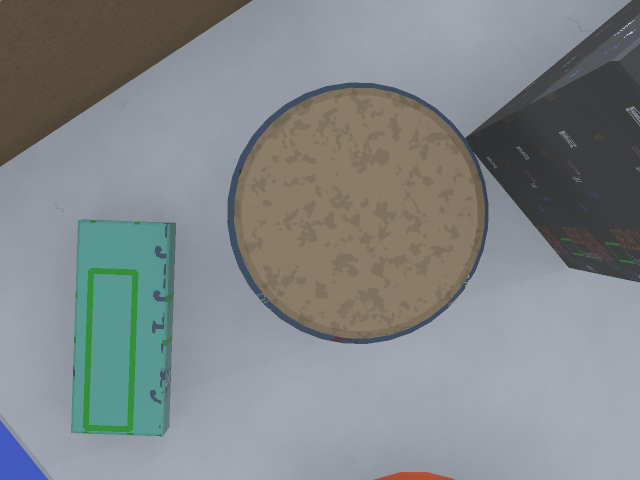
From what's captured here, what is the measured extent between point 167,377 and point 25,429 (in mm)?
55

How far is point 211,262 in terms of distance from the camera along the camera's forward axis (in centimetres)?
56.6

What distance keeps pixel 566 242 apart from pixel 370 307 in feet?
0.401

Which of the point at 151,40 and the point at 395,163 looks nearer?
the point at 395,163

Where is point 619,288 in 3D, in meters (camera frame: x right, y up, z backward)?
(0.102, -0.016, -0.567)

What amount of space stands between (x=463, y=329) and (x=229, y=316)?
8.0cm

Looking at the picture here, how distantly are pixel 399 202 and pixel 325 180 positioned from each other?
19mm

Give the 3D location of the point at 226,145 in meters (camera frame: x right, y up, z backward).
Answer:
(-0.032, 0.032, -0.566)

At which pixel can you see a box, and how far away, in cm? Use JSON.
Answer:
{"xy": [123, 327], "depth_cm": 54.2}

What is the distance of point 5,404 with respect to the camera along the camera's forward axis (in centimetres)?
56.7

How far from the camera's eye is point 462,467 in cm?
56.7

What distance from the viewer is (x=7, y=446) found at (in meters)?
1.232

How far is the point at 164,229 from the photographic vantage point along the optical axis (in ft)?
1.777

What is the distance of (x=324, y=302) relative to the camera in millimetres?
416

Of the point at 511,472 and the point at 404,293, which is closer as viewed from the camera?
the point at 404,293

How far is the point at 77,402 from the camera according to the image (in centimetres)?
54.3

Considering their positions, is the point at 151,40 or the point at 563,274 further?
the point at 563,274

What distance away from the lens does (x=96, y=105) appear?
1.856ft
